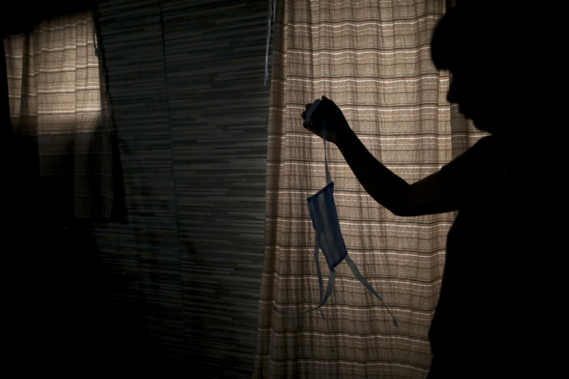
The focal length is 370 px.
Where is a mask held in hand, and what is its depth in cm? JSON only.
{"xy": [331, 233], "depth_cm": 79.9}
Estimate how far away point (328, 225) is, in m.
0.80
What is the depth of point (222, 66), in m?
1.31
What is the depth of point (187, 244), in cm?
144.6
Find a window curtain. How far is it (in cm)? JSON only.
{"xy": [62, 115], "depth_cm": 153.8}
